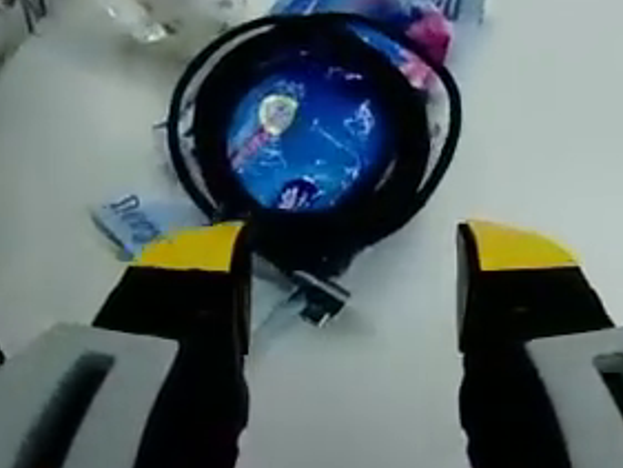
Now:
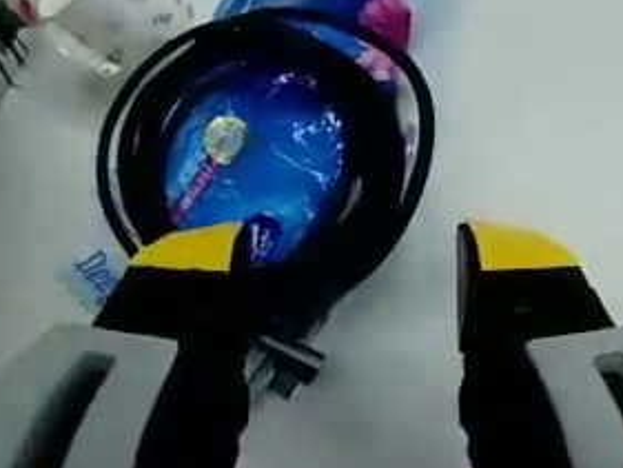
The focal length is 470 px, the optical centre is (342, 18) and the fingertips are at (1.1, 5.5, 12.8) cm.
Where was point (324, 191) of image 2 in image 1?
[360, 165]
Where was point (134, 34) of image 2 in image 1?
[198, 11]
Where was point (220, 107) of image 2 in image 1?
[276, 87]
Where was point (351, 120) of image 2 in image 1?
[389, 113]
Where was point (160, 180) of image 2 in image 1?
[224, 142]
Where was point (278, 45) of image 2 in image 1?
[335, 44]
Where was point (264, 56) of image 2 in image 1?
[321, 51]
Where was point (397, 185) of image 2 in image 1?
[420, 170]
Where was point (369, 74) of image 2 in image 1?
[407, 80]
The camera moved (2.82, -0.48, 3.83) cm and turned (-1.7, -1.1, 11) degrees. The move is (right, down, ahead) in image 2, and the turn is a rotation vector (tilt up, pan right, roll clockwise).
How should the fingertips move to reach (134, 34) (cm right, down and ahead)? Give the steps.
In image 1: (198, 11)
Lens distortion: too large to triangulate
Depth ≈ 22.0 cm
Right of the camera ≈ -10.5 cm
Down from the camera ≈ 0.8 cm
Offset = (right, down, depth) - fingertips = (-10.5, 0.8, 22.0) - (1.1, 5.5, 12.8) = (-11.6, -4.7, 9.2) cm
If I closed now, would that point be between the fingertips? no
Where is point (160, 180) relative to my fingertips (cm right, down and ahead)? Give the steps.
In image 1: (224, 142)
Lens distortion: too large to triangulate
Depth ≈ 14.8 cm
Right of the camera ≈ -6.3 cm
Down from the camera ≈ 5.7 cm
Offset = (right, down, depth) - fingertips = (-6.3, 5.7, 14.8) - (1.1, 5.5, 12.8) = (-7.4, 0.2, 2.0) cm
If I closed now, would that point be between the fingertips? no
